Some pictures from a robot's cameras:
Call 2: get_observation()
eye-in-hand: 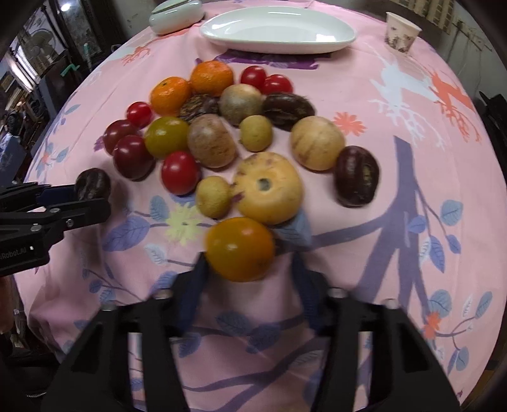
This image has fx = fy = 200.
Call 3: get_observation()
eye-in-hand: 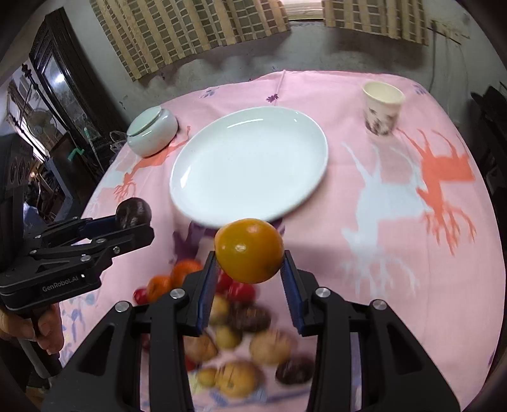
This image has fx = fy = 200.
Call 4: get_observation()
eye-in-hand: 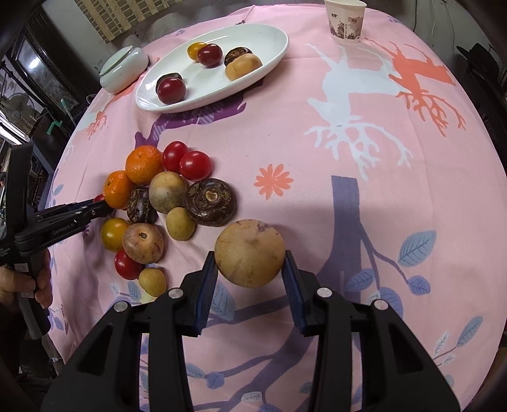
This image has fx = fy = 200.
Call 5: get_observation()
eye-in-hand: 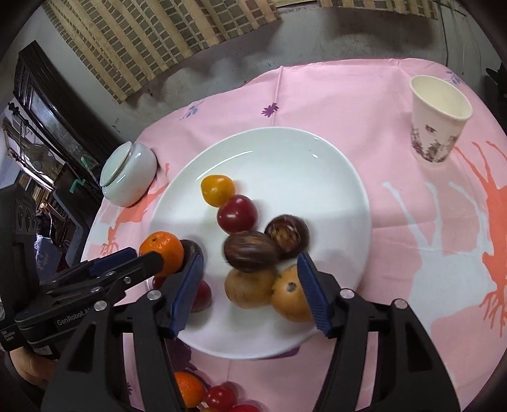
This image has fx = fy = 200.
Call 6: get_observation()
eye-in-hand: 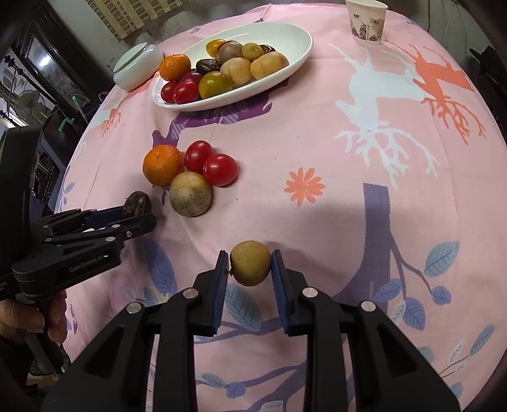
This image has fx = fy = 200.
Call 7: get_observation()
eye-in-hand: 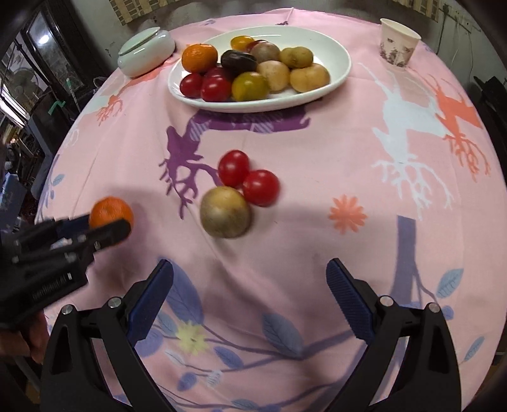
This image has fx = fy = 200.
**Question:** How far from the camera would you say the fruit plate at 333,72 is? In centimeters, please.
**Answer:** 19.2

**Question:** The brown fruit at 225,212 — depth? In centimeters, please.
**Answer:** 14.1

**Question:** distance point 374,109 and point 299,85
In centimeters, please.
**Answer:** 9.7

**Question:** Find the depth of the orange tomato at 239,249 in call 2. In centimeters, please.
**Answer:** 10.0

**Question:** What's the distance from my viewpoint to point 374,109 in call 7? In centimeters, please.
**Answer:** 17.7

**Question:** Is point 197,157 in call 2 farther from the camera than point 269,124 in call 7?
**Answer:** No

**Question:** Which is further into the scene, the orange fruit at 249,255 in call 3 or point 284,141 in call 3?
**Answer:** point 284,141 in call 3

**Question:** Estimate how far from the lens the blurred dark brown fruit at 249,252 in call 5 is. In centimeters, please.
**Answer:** 14.0

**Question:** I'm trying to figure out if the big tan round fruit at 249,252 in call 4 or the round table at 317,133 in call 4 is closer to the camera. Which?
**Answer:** big tan round fruit

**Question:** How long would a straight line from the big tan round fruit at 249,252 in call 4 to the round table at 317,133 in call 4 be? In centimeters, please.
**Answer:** 13.5

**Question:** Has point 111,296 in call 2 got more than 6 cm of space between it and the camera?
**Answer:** Yes

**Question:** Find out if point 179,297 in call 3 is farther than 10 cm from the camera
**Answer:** No

